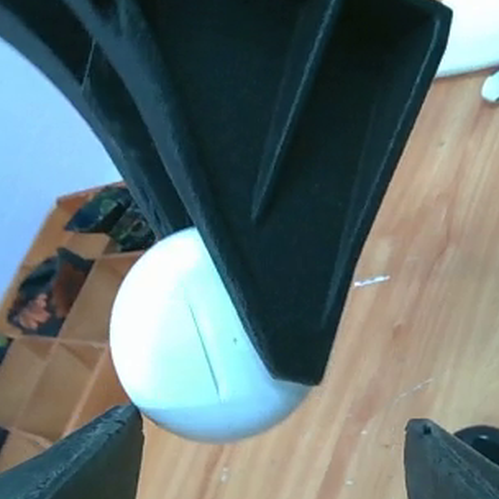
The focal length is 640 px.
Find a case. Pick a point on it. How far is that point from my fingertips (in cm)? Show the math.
Where the fingertips would meet: at (269, 425), depth: about 14.9 cm
Case: at (197, 357), depth: about 13.5 cm
Forward = object depth - fingertip depth = 13.5 - 14.9 = -1.4 cm
Right of the fingertips: about -1.5 cm
Down from the fingertips: about -1.6 cm
Total distance = sqrt(forward^2 + right^2 + down^2) = sqrt((-1.4)^2 + (-1.5)^2 + (-1.6)^2) = 2.6 cm
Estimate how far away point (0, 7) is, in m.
0.138
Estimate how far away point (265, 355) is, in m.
0.133
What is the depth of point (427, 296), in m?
0.376
